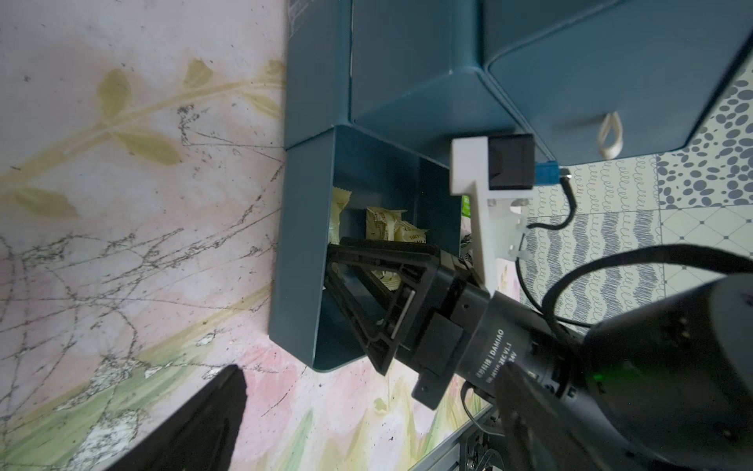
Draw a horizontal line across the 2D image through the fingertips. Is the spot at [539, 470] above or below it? Below
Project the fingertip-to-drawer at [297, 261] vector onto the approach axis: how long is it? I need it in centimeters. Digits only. 8.4
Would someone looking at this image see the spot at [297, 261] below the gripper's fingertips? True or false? False
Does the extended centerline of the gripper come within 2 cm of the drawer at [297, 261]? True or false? False
